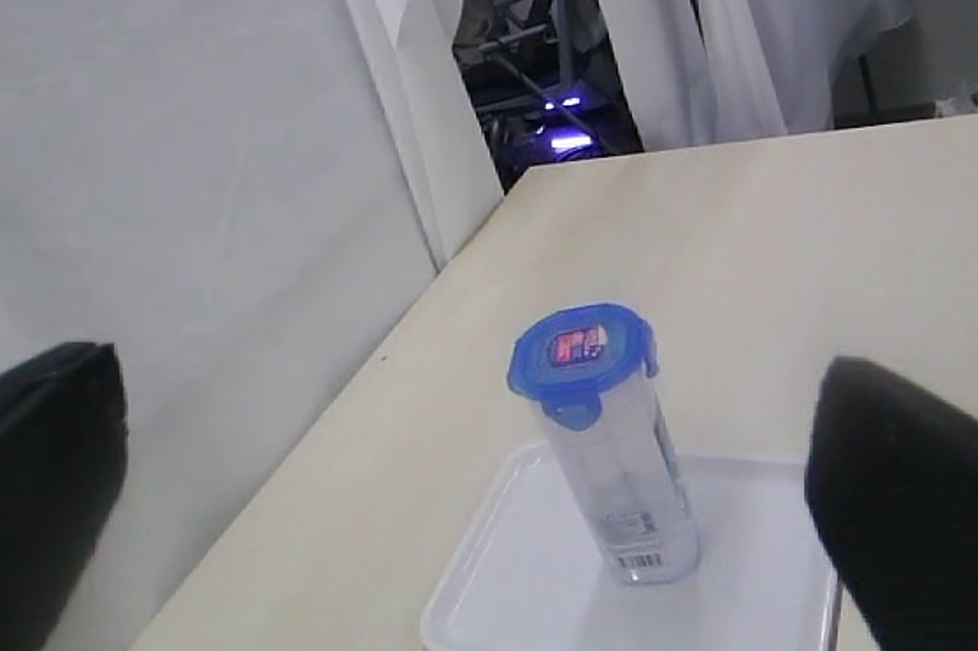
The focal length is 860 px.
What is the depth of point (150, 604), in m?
0.73
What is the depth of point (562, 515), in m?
0.65
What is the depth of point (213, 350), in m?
0.79
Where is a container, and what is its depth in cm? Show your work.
Position in the image: (625, 490)
Edge pixels: (569, 308), (630, 582)
Size in the image = √((630 - 569)² + (582 - 308)²) = 281 px
Actual size ≈ 18.8 cm
Distance = focal length × actual size / size in the image = 860 × 18.8 / 281 = 57.5 cm
